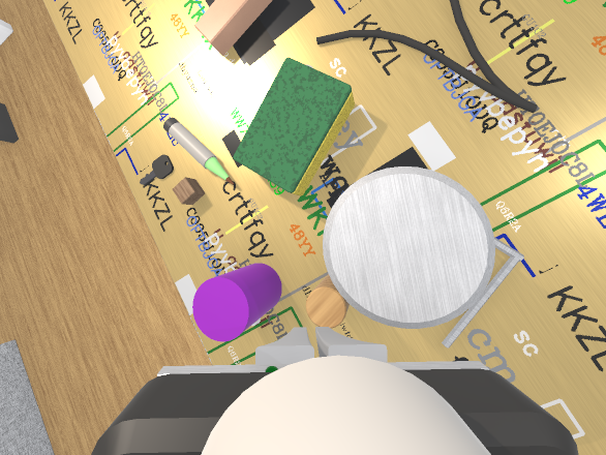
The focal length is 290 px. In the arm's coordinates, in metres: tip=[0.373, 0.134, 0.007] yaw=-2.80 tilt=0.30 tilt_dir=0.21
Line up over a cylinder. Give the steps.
Cylinder: pixel (326, 305)
Going straight down, the gripper lands at: (321, 313)
Error right in the picture ≈ 0.004 m
Error up in the picture ≈ 0.005 m
Picture right, in the arm's axes = (cos(yaw), sin(yaw)) = (cos(-2.80), sin(-2.80)) = (-0.942, -0.335)
Picture up, in the arm's axes = (-sin(yaw), cos(yaw)) = (0.335, -0.942)
Move = error right · picture right + error up · picture up = 0.004 · (-0.942, -0.335) + 0.005 · (0.335, -0.942) = (-0.002, -0.006) m
Goal = tip + move = (0.373, 0.134) + (-0.002, -0.006) = (0.371, 0.128) m
Distance to move = √((-0.002)² + (-0.006)²) = 0.006 m
Lined up before the move (within 0.02 m)? 0.006 < 0.02, so yes
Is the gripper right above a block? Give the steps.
Block: pixel (188, 191)
Going straight down, the gripper lands at: (321, 313)
Error right in the picture ≈ -0.131 m
Error up in the picture ≈ 0.088 m
Picture right, in the arm's axes = (cos(yaw), sin(yaw)) = (cos(-2.80), sin(-2.80)) = (-0.942, -0.335)
Picture up, in the arm's axes = (-sin(yaw), cos(yaw)) = (0.335, -0.942)
Move = error right · picture right + error up · picture up = -0.131 · (-0.942, -0.335) + 0.088 · (0.335, -0.942) = (0.153, -0.039) m
Goal = tip + move = (0.373, 0.134) + (0.153, -0.039) = (0.526, 0.095) m
Distance to move = √(0.153² + (-0.039)²) = 0.158 m
Lined up (within 0.02 m)? 0.158 ≥ 0.02, so no
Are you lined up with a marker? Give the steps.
Marker: pixel (194, 148)
Going straight down, the gripper lands at: (321, 313)
Error right in the picture ≈ -0.126 m
Error up in the picture ≈ 0.129 m
Picture right, in the arm's axes = (cos(yaw), sin(yaw)) = (cos(-2.80), sin(-2.80)) = (-0.942, -0.335)
Picture up, in the arm's axes = (-sin(yaw), cos(yaw)) = (0.335, -0.942)
Move = error right · picture right + error up · picture up = -0.126 · (-0.942, -0.335) + 0.129 · (0.335, -0.942) = (0.162, -0.079) m
Goal = tip + move = (0.373, 0.134) + (0.162, -0.079) = (0.535, 0.055) m
Distance to move = √(0.162² + (-0.079)²) = 0.180 m
Lined up (within 0.02 m)? 0.180 ≥ 0.02, so no
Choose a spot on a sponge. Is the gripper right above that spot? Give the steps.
Sponge: pixel (295, 126)
Going straight down, the gripper lands at: (321, 313)
Error right in the picture ≈ -0.022 m
Error up in the picture ≈ 0.132 m
Picture right, in the arm's axes = (cos(yaw), sin(yaw)) = (cos(-2.80), sin(-2.80)) = (-0.942, -0.335)
Picture up, in the arm's axes = (-sin(yaw), cos(yaw)) = (0.335, -0.942)
Move = error right · picture right + error up · picture up = -0.022 · (-0.942, -0.335) + 0.132 · (0.335, -0.942) = (0.065, -0.117) m
Goal = tip + move = (0.373, 0.134) + (0.065, -0.117) = (0.438, 0.017) m
Distance to move = √(0.065² + (-0.117)²) = 0.134 m
Lined up (within 0.02 m)? 0.134 ≥ 0.02, so no
